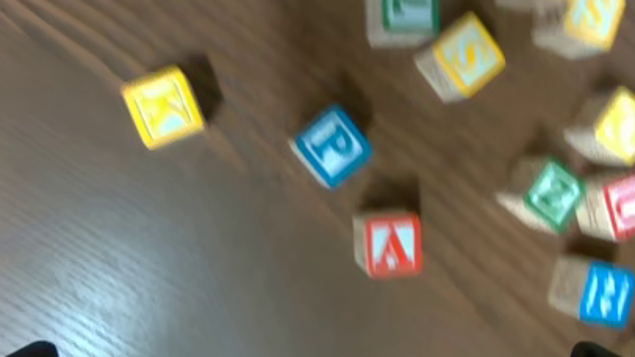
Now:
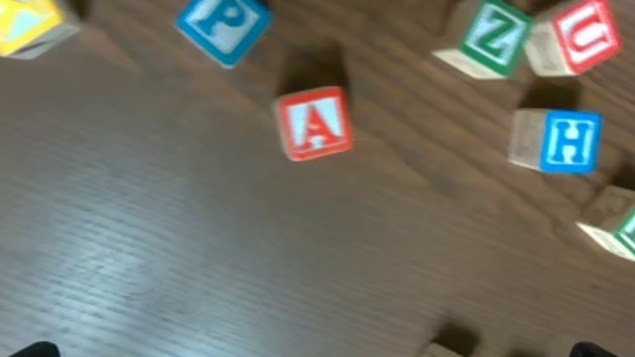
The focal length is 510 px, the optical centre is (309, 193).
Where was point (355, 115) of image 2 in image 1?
[423, 241]
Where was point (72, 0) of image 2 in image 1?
[202, 105]
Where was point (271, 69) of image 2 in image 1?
[356, 189]
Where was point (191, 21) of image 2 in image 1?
[308, 144]
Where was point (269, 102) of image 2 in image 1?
[351, 217]
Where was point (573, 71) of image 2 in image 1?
[617, 238]
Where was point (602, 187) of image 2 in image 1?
[628, 337]
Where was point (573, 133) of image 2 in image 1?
[610, 290]
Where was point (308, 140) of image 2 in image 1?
[385, 260]
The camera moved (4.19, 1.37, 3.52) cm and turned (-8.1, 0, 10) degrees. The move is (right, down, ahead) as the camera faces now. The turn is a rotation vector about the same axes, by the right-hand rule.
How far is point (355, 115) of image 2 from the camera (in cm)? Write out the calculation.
In image 1: (423, 241)
Lens distortion: small
Without the rotation = (423, 241) rotated by (8.1, 0, -10) degrees = (423, 149)
Parallax in x = 423 - 355 = 68 px
Pixels from centre = 423 - 309 = 114 px
Depth = (focal length * move right - pixels from centre * move ahead) / parallax = (510 * 4.19 - 114 * 3.52) / 68 = (2136.9 - 401.28) / 68 = 1735.62 / 68 = 25.5 cm
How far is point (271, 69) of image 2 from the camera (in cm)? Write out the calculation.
In image 1: (356, 189)
Lens distortion: small
Without the rotation = (356, 189) rotated by (8.1, 0, -10) degrees = (349, 108)
Parallax in x = 349 - 271 = 78 px
Pixels from centre = 349 - 309 = 40 px
Depth = (focal length * move right - pixels from centre * move ahead) / parallax = (510 * 4.19 - 40 * 3.52) / 78 = (2136.9 - 140.8) / 78 = 1996.1 / 78 = 25.6 cm
